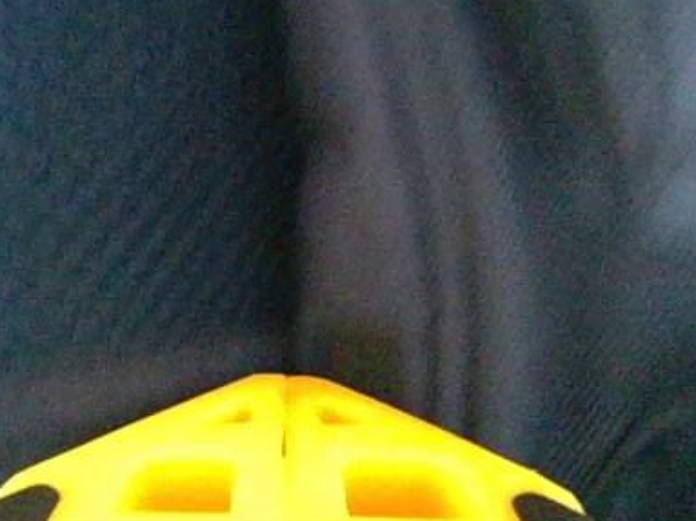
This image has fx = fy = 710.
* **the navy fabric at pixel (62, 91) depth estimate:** 2.9 in.
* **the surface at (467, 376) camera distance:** 3.6 in.
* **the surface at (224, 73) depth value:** 3.1 in.
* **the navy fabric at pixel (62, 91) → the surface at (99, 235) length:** 0.7 in.
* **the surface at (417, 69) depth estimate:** 3.1 in.
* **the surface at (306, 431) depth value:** 3.1 in.
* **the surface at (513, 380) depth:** 3.7 in.
